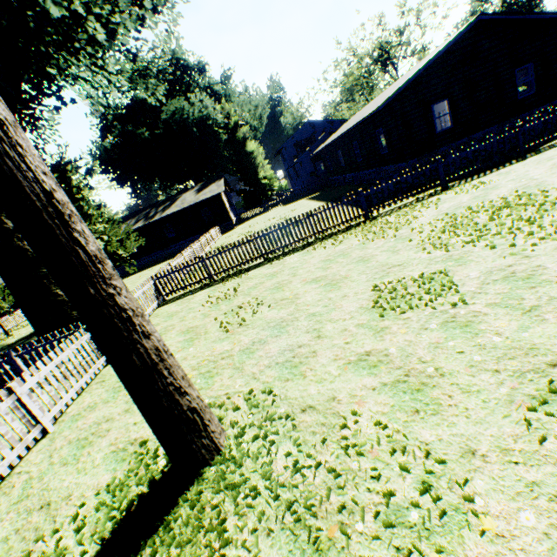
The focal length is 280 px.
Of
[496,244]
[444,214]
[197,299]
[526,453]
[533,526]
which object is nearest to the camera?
[533,526]

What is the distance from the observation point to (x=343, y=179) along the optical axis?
30922mm

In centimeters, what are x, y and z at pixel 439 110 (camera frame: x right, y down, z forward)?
(1649, -1729, 2859)

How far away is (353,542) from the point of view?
228 centimetres

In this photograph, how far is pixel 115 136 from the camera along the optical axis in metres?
38.1

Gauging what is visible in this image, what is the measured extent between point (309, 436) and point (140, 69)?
1392 inches

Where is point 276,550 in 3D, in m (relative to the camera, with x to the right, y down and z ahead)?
(-0.02, 2.37, 2.43)

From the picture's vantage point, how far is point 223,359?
5.83 metres

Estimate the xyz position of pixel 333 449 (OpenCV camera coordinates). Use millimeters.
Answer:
(611, 1890, 3078)

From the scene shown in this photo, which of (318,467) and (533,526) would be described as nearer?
(533,526)

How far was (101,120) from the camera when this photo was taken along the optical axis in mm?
43344

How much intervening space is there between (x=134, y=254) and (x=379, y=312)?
35013 mm

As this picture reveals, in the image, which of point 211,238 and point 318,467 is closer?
point 318,467

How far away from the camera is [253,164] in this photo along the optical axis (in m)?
40.0

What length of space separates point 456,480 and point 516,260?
4.37 meters

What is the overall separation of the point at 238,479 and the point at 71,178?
583 inches

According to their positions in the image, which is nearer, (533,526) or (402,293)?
(533,526)

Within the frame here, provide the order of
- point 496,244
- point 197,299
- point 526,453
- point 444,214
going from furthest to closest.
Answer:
point 197,299 → point 444,214 → point 496,244 → point 526,453

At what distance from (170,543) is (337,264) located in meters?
7.10

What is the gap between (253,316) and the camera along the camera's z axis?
23.9ft

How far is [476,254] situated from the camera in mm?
5785

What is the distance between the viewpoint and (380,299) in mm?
5602

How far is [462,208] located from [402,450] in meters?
8.49
